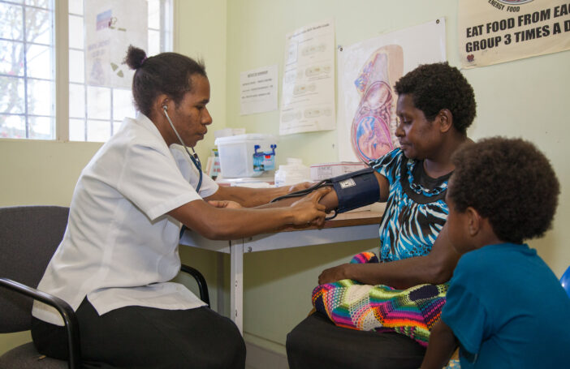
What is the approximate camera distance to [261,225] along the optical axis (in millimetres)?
1243

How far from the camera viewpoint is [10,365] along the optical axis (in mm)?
1172

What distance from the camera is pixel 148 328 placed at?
1.14 metres

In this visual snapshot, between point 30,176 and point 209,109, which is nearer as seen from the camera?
point 30,176

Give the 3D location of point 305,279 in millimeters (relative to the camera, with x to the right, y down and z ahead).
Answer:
(105, 484, 2297)

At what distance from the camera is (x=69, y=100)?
7.39 feet

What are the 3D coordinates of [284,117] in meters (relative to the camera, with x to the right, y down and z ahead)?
(0.00, -0.35, 2.40)

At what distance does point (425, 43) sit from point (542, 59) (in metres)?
0.44

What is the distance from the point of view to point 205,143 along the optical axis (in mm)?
2754

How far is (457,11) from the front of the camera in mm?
1681

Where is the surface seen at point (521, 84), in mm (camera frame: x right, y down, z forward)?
(806, -340, 1536)

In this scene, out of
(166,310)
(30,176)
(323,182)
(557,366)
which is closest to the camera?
(557,366)

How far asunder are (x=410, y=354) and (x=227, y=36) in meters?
2.32

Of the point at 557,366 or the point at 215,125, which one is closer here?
the point at 557,366

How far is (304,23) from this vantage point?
230cm

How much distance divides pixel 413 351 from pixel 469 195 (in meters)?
0.41

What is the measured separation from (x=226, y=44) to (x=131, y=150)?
1.82m

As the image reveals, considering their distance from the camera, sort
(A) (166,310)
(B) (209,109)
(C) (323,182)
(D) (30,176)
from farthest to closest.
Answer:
(B) (209,109), (D) (30,176), (C) (323,182), (A) (166,310)

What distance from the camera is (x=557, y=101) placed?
145 cm

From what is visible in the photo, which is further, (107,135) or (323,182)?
(107,135)

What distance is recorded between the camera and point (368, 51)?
199 centimetres

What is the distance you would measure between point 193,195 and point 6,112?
1.43 m

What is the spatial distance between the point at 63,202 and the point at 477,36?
6.36ft
